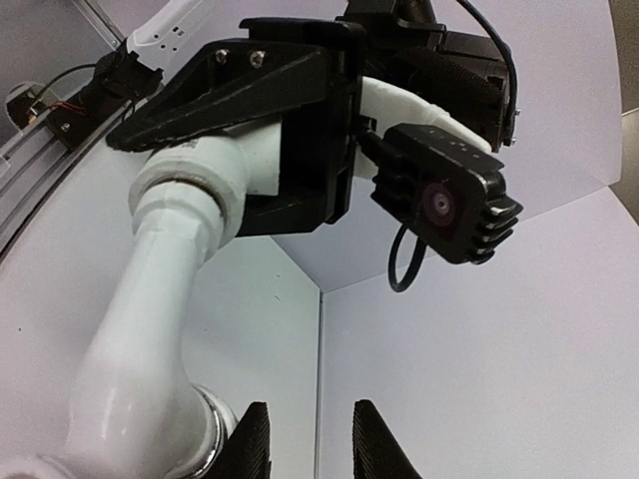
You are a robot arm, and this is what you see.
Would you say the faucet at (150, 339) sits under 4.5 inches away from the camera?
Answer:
yes
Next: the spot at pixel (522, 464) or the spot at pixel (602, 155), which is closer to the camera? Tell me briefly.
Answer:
the spot at pixel (522, 464)
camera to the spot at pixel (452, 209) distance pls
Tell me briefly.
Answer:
The depth is 4.1 inches.
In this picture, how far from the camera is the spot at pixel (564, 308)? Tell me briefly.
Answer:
Around 25.2 inches.
